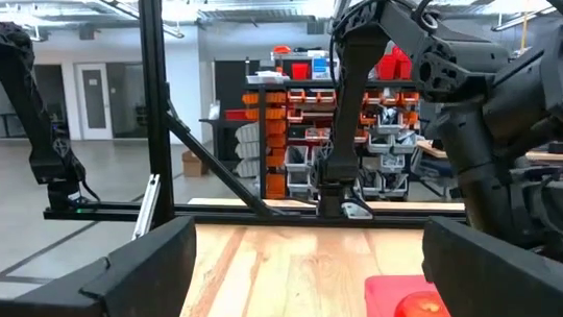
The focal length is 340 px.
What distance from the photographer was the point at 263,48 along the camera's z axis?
16.011 ft

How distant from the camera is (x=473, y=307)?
8.1cm

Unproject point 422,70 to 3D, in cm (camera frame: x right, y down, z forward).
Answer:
(13.2, -8.2, 31.6)

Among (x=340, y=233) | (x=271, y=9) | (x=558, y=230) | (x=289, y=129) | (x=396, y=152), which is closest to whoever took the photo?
(x=558, y=230)

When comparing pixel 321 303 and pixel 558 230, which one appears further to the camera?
pixel 321 303

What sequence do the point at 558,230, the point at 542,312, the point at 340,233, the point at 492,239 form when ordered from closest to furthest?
the point at 542,312 → the point at 492,239 → the point at 558,230 → the point at 340,233

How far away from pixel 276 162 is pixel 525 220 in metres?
2.37

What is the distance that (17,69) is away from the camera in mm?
645

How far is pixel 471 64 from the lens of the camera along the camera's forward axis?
0.30m

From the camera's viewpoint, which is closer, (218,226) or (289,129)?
(218,226)

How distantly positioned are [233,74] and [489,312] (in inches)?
133.04

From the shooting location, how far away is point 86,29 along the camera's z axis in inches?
196.40

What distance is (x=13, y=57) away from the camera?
0.64 meters

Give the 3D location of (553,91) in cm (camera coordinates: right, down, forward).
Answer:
(17.0, -4.2, 21.1)

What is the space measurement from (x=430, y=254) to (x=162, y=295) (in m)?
0.08

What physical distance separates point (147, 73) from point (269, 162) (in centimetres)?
199.2

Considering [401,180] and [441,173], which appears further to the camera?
[441,173]

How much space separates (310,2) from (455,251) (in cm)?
494.6

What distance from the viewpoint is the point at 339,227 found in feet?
2.30

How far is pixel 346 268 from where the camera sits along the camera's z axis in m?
0.53

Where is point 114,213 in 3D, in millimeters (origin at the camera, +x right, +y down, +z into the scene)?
(-386, 127, 761)

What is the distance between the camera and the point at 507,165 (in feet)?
0.87

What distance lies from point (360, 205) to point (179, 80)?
4.41 meters
